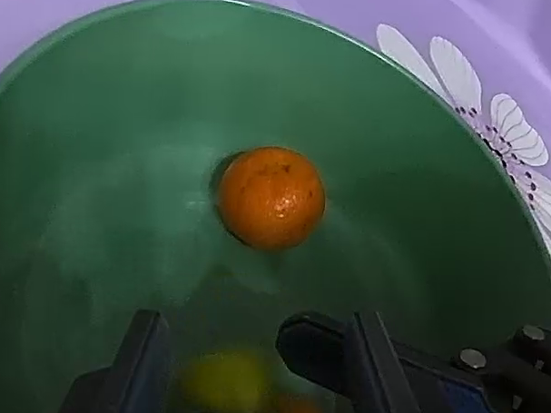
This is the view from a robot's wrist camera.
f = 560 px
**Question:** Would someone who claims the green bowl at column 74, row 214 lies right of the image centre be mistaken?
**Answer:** Yes.

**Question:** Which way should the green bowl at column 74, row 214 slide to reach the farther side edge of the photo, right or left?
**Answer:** Right.

